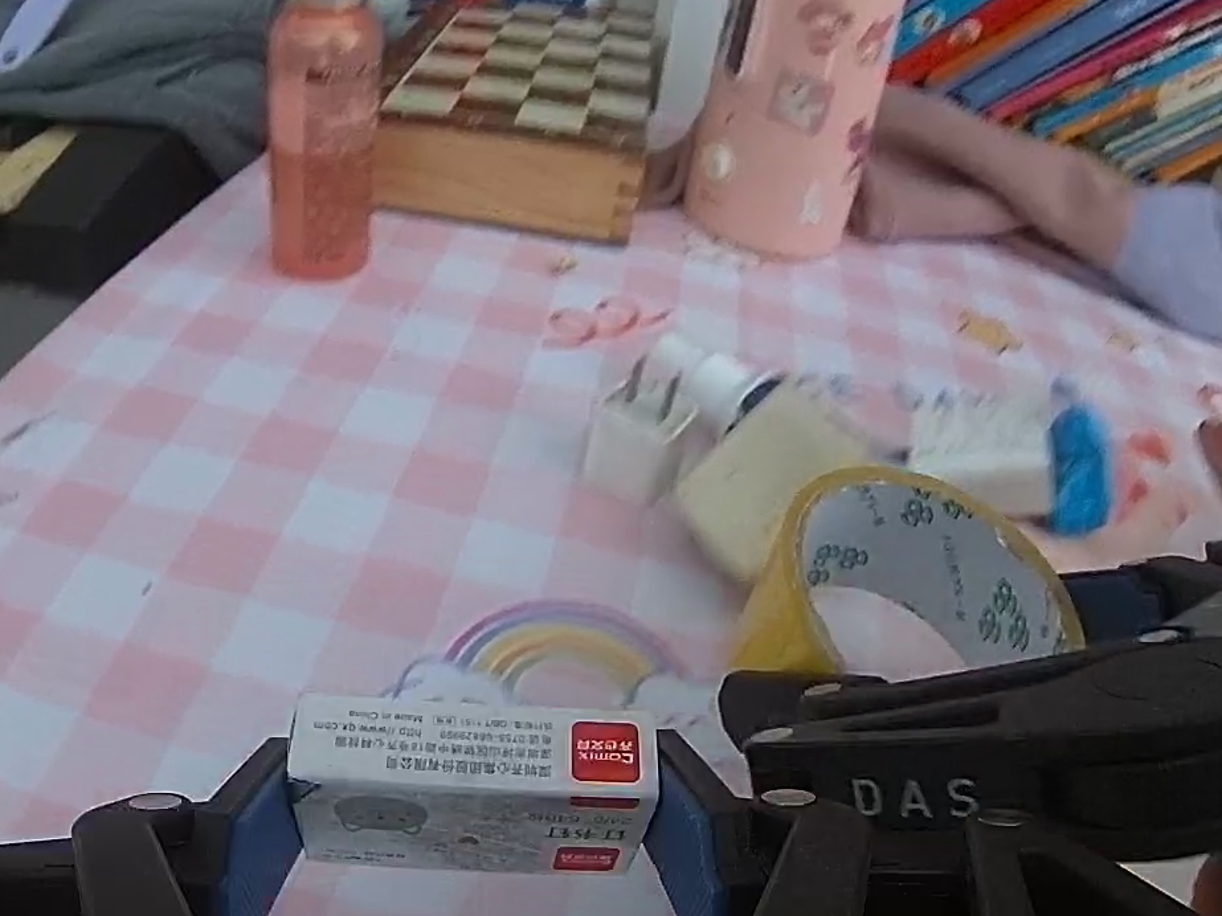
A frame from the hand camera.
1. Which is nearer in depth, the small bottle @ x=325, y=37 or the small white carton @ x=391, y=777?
The small white carton.
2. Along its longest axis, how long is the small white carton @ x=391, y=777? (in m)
0.048 m.
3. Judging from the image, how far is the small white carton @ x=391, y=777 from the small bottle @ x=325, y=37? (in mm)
296 mm.
